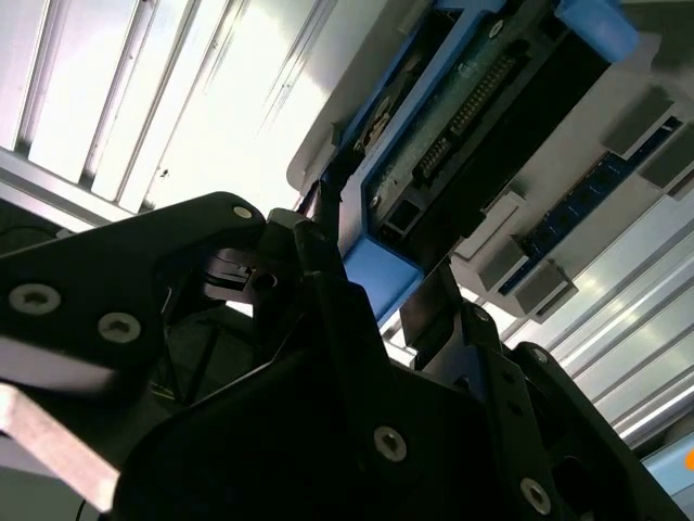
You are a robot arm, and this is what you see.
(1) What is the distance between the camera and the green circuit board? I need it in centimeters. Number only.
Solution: 10
